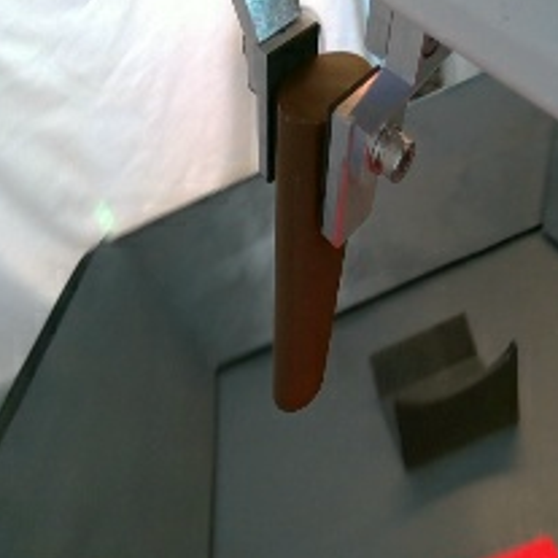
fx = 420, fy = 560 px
> what depth is the point at (551, 279) at
[a] 53.1cm
[b] 27.7cm
[a]
> Which sits further from the lens, the point at (537, 219) or the point at (470, 502)?
[a] the point at (470, 502)
[b] the point at (537, 219)
[b]
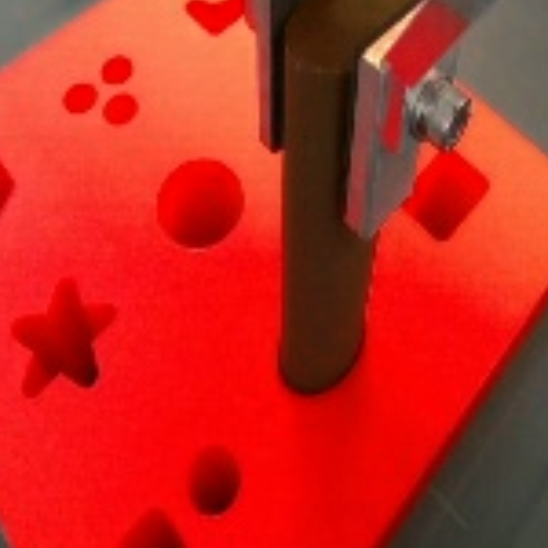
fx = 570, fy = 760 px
> what depth is the point at (392, 96) at
[a] 6.2cm
[b] 11.1cm
[b]
> Which sits further from the lens, the point at (122, 421) or the point at (498, 381)?
[a] the point at (498, 381)
[b] the point at (122, 421)
[a]
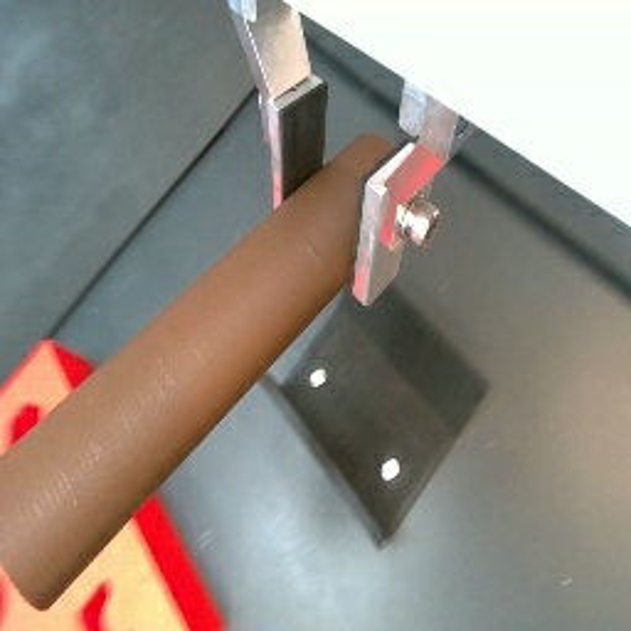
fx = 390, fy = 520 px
> what depth is the point at (476, 351) at
[a] 29.6cm
[b] 58.7cm
[c] 7.5cm
[d] 14.9cm
[a]
> Which sits further from the lens, the point at (368, 176) or the point at (28, 200)?
[a] the point at (368, 176)
[b] the point at (28, 200)
[b]
